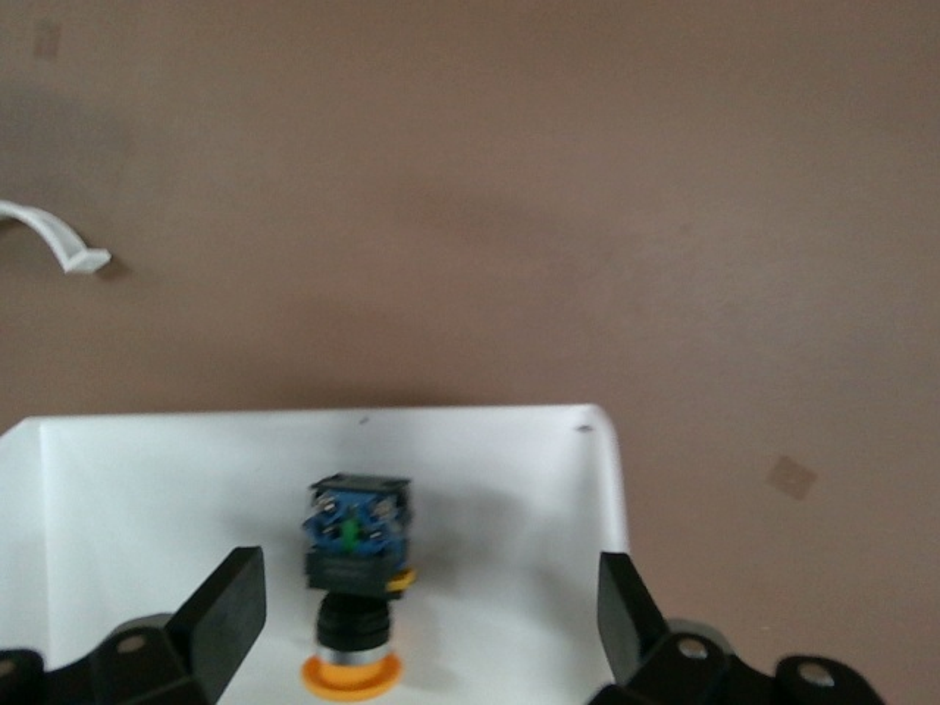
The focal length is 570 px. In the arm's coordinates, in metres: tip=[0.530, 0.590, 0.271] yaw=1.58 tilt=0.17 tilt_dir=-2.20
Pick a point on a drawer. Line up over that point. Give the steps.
Drawer: at (500, 486)
Where the gripper would land: (471, 492)
Offset right in the image: about 0.012 m
Offset up in the image: about 0.003 m
Image right, in the arm's axes = (cos(yaw), sin(yaw)) = (cos(1.58), sin(1.58)) = (-0.009, 1.000)
Image up, in the arm's axes = (-sin(yaw), cos(yaw)) = (-1.000, -0.009)
Move = offset right * image right + offset up * image up = 0.012 * (-0.009, 1.000) + 0.003 * (-1.000, -0.009) = (-0.003, 0.012) m
Goal = tip + move = (0.530, 0.590) + (-0.003, 0.012) = (0.527, 0.602) m
Distance to move = sqrt((-0.003)^2 + 0.012^2) = 0.012 m
Lined up before the move (within 0.02 m)? 0.012 < 0.02, so yes
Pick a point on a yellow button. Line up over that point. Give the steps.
Yellow button: at (354, 589)
Where the gripper would land: (471, 492)
Offset right in the image: about -0.043 m
Offset up in the image: about -0.033 m
Image right, in the arm's axes = (cos(yaw), sin(yaw)) = (cos(1.58), sin(1.58)) = (-0.009, 1.000)
Image up, in the arm's axes = (-sin(yaw), cos(yaw)) = (-1.000, -0.009)
Move = offset right * image right + offset up * image up = -0.043 * (-0.009, 1.000) + (-0.033) * (-1.000, -0.009) = (0.033, -0.043) m
Goal = tip + move = (0.530, 0.590) + (0.033, -0.043) = (0.563, 0.547) m
Distance to move = sqrt(0.033^2 + (-0.043)^2) = 0.054 m
Lined up before the move (within 0.02 m)? 0.054 >= 0.02, so no
